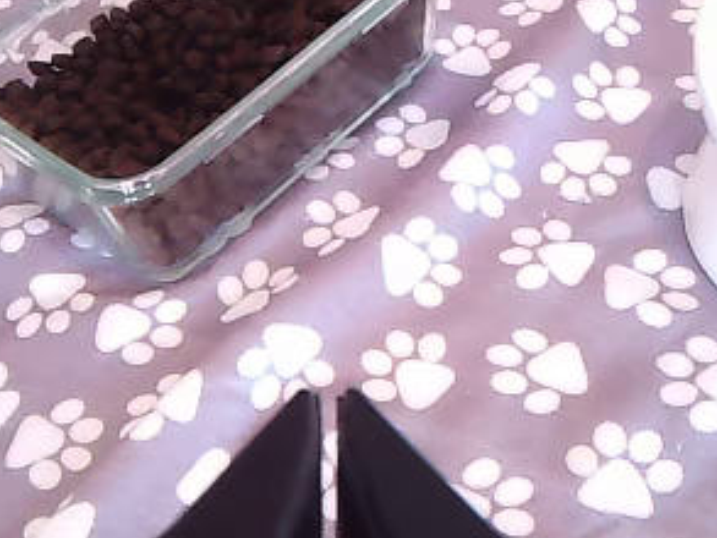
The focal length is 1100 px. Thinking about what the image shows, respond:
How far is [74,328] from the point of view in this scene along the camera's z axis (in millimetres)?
405

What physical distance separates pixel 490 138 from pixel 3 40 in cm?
19.6

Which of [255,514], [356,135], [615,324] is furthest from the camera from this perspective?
[356,135]

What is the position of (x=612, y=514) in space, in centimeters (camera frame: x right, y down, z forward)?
(7.5, 7.2, 33.7)

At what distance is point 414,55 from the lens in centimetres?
46.0

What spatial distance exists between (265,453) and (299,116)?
31.2 centimetres

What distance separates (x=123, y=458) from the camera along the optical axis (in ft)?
1.18

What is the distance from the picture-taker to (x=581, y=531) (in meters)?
0.34

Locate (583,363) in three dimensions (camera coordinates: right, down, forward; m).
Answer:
(0.074, 0.031, 0.372)

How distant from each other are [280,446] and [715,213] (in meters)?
0.29

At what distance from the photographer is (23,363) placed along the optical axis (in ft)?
1.31

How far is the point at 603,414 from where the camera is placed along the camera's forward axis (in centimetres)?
35.9

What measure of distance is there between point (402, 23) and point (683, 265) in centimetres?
14.3

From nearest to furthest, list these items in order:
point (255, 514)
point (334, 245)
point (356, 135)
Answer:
point (255, 514) → point (334, 245) → point (356, 135)

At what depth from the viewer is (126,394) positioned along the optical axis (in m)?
0.39

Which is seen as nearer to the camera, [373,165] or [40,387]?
[40,387]

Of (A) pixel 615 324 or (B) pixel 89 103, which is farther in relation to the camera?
(B) pixel 89 103

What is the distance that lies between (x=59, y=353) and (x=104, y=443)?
44mm

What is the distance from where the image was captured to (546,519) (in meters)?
0.34

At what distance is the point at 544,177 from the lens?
16.84 inches

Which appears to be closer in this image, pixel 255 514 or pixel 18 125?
pixel 255 514

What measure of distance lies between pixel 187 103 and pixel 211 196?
52mm

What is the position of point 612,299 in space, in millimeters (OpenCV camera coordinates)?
(87, 10, 387)
